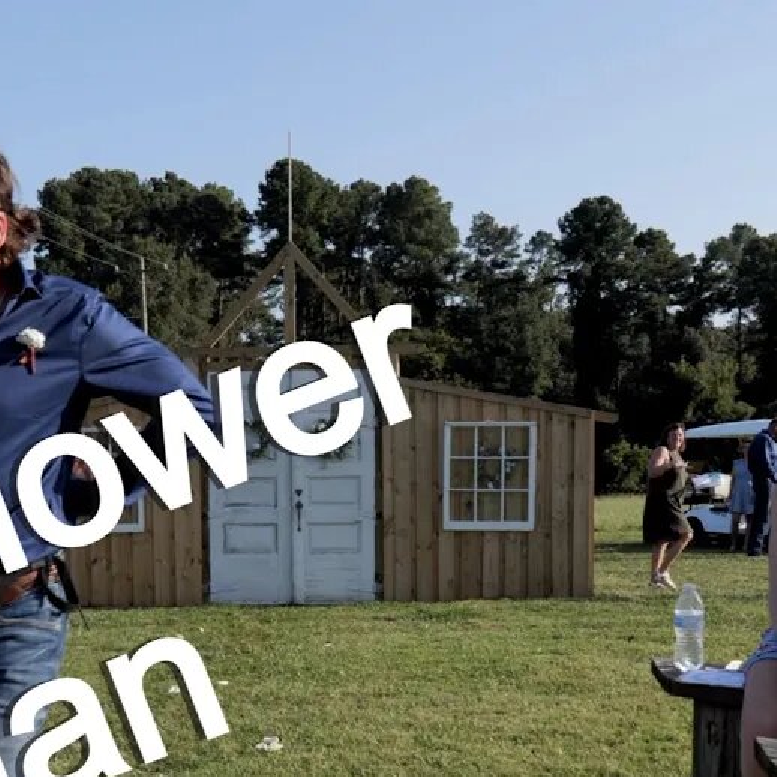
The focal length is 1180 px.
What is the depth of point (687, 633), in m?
3.559
